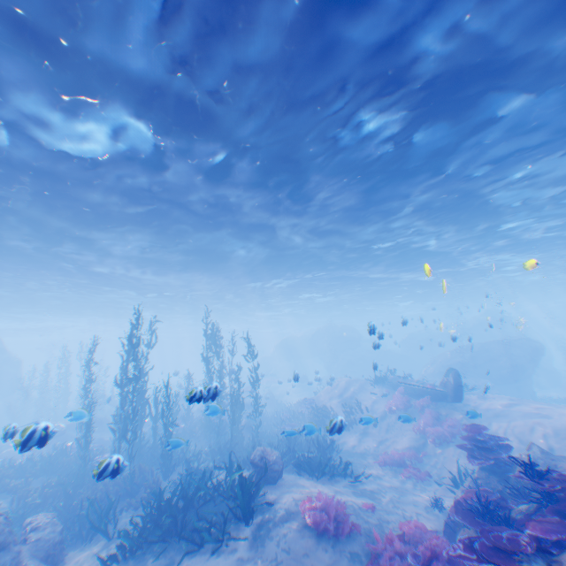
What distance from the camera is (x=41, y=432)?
615cm

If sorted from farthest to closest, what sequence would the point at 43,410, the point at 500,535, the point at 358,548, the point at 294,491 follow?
the point at 43,410 > the point at 294,491 > the point at 358,548 > the point at 500,535

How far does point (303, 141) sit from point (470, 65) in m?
4.91

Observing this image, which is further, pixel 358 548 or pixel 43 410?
pixel 43 410

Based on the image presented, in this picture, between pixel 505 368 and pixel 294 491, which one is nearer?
pixel 294 491

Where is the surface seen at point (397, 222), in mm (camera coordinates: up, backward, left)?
(3542, -16547, -6696)

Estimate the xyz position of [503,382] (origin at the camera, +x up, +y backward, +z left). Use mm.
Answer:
(-9294, -26438, -20613)

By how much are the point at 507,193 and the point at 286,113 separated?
12.4 m

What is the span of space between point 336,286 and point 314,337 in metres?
16.7

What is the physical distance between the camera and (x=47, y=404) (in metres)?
30.6

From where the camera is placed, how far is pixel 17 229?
47.4 ft

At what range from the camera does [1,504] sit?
35.4 feet

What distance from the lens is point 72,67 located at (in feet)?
22.6

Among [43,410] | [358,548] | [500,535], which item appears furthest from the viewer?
[43,410]

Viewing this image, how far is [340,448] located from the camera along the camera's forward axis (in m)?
15.4

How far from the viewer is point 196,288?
94.0ft

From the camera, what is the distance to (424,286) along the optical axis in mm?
35188

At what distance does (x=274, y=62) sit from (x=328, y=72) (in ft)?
4.72

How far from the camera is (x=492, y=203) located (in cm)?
1507

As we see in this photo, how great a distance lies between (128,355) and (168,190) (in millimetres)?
8492

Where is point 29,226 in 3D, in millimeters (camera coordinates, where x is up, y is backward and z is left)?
(2831, -14266, 12772)

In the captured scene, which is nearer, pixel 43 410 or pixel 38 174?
pixel 38 174

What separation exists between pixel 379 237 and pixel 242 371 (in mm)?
35441
